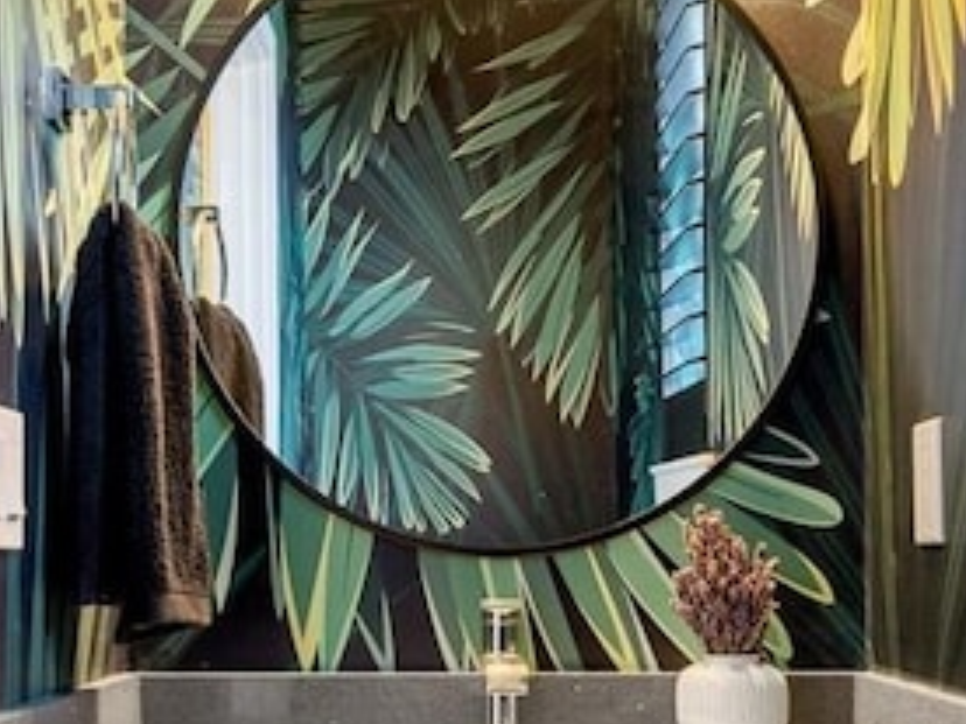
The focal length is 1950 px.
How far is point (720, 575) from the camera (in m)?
1.986
